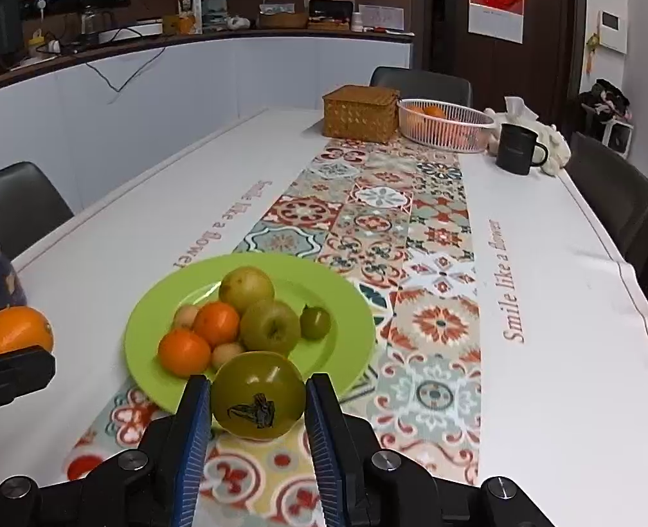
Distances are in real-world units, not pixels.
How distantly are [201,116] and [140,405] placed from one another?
1.635 m

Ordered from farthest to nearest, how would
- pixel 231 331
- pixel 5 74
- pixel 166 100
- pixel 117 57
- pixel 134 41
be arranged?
pixel 166 100, pixel 134 41, pixel 117 57, pixel 5 74, pixel 231 331

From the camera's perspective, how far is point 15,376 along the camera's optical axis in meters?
0.104

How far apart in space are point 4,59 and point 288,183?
4.114ft

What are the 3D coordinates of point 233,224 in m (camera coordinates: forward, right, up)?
(0.528, -0.122, 0.054)

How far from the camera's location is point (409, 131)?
918 mm

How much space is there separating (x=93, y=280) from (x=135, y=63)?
1124 mm

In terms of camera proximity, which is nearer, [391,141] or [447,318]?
[447,318]

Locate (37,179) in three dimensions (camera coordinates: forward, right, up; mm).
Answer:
(516, -462, 145)

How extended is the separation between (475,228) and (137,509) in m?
0.572

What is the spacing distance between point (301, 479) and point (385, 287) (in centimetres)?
23.4

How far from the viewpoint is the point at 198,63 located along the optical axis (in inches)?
60.44

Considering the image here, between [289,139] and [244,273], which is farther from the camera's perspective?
[289,139]

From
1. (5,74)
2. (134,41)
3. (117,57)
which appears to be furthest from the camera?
(134,41)

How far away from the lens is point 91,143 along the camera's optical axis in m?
1.080

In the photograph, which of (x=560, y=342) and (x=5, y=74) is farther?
(x=5, y=74)

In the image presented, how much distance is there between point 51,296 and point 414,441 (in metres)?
0.408

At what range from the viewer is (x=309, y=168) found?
0.717 meters

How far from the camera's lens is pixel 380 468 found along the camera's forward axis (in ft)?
0.242

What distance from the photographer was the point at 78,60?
925 millimetres

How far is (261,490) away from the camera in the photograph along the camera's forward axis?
0.757 ft

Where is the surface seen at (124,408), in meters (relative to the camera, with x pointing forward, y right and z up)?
(0.271, -0.156, -0.116)

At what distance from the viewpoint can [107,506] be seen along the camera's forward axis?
0.055m
